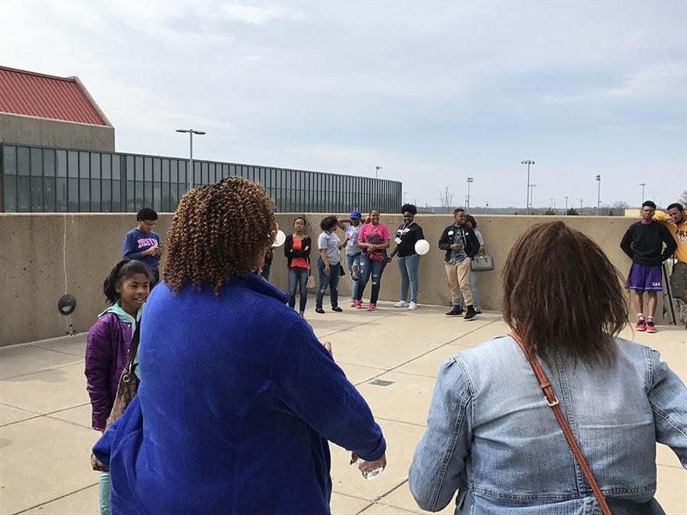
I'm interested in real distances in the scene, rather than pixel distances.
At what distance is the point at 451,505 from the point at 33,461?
3.08m

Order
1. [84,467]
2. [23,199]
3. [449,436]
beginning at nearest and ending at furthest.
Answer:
[449,436]
[84,467]
[23,199]

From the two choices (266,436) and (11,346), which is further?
(11,346)

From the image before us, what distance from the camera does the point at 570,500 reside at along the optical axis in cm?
171

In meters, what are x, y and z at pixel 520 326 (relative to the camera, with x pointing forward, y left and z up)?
(1.84, -0.49, -0.19)

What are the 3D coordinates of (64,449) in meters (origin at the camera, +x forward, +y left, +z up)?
(5.16, 2.17, -1.50)

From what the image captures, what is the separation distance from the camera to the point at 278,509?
6.37 feet

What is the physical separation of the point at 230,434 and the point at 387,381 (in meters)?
5.47

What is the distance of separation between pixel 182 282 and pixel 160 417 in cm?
40

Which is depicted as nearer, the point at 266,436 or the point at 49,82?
the point at 266,436

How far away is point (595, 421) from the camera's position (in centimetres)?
172

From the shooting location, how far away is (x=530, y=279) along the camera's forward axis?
1838mm

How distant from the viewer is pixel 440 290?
1271cm

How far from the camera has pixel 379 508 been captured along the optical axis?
423 cm

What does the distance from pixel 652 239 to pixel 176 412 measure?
9.34 metres

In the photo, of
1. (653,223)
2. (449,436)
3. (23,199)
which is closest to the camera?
(449,436)

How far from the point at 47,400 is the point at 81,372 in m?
1.05

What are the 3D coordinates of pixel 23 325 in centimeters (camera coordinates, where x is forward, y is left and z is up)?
(874, 422, -90)

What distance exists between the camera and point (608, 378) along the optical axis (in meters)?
1.78

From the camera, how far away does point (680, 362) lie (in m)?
8.20

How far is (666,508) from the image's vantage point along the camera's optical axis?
4254 mm

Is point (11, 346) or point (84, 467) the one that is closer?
point (84, 467)

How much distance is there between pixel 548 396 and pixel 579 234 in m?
0.50
